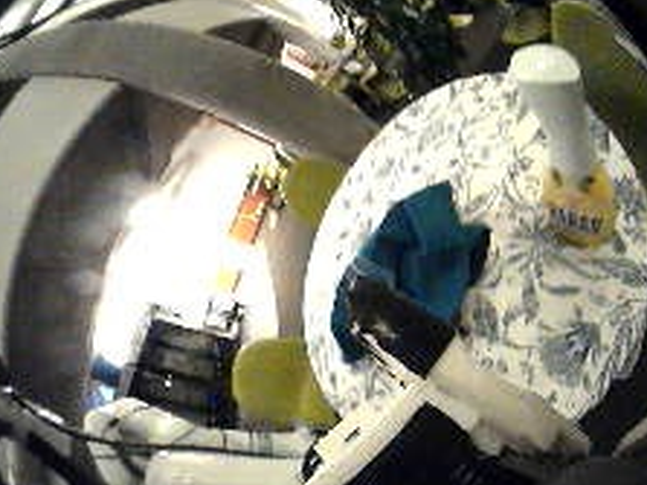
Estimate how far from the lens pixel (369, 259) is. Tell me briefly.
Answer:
Pixel (369, 259) has a depth from the camera of 39.6 cm.
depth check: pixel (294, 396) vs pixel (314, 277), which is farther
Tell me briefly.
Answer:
Between pixel (294, 396) and pixel (314, 277), the one lying at greater depth is pixel (294, 396).
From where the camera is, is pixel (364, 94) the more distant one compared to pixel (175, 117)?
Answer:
Yes
